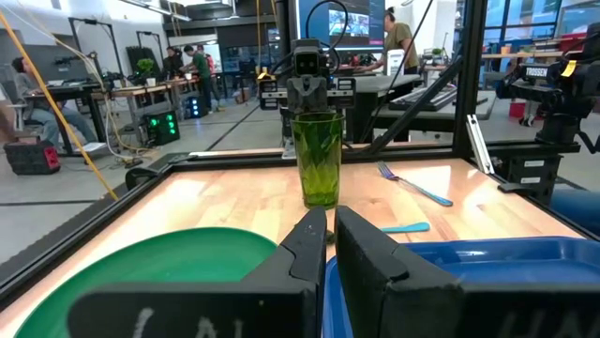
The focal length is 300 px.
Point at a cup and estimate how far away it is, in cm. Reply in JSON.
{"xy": [315, 126], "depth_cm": 48.1}
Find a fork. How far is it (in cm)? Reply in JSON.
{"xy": [386, 173], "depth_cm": 67.8}
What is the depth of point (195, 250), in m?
0.41
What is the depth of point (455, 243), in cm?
38.6
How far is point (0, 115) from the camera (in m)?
3.81
